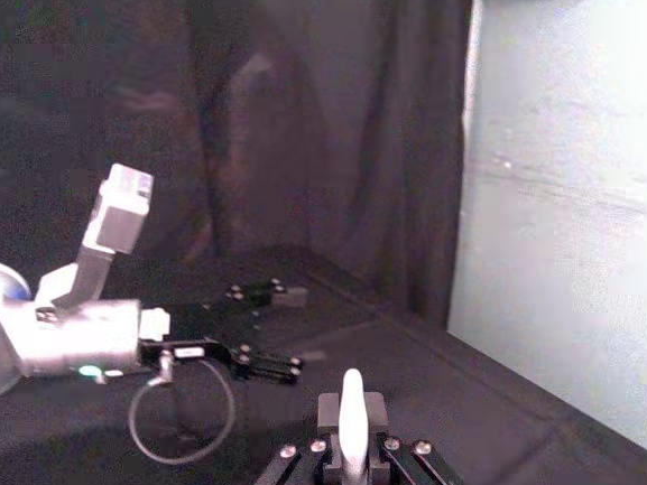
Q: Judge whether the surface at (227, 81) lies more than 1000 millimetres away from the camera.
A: no
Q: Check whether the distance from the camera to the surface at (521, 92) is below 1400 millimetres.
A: yes
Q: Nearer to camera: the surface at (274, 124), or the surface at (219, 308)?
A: the surface at (219, 308)
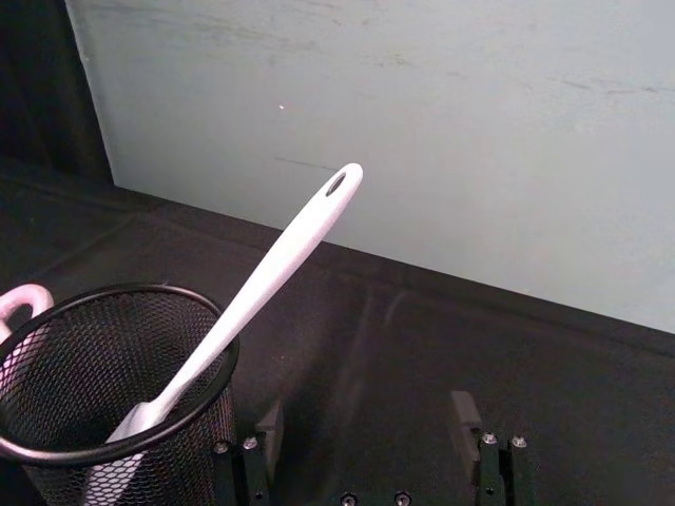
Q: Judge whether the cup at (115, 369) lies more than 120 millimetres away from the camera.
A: yes
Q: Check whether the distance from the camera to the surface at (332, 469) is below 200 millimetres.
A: no
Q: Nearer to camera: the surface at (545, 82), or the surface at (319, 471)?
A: the surface at (319, 471)
